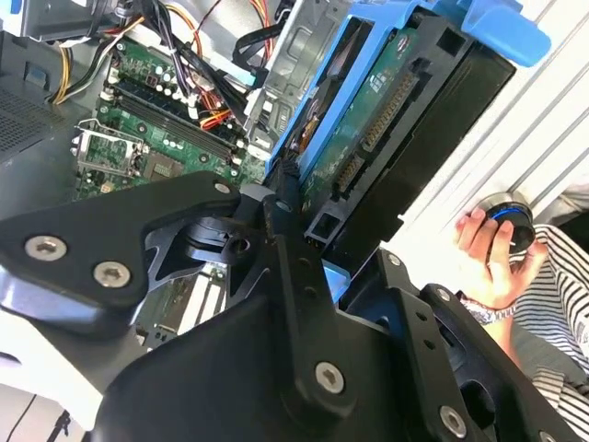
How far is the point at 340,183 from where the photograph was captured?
116 millimetres

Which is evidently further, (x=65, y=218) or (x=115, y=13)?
(x=115, y=13)

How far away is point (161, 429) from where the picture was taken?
50mm

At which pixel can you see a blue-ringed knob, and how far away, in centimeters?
[510,221], 42.5 centimeters

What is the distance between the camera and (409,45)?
0.338 ft

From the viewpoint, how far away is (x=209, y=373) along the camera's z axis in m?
0.061

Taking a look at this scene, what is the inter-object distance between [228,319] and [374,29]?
0.365ft

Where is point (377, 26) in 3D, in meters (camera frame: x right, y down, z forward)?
(0.029, -0.066, 0.124)

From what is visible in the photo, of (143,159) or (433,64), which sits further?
(143,159)

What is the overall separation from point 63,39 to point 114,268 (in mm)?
289

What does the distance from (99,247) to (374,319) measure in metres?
0.072

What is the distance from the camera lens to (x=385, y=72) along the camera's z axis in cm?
11.1

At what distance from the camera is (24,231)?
64mm

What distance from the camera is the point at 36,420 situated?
1.227m

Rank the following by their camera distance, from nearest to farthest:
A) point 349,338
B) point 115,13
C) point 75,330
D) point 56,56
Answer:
point 75,330 → point 349,338 → point 115,13 → point 56,56

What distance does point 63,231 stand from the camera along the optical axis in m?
0.068

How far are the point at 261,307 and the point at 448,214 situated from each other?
1.477 feet

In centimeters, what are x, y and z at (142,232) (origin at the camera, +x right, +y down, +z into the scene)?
(-3.2, 0.3, 7.8)
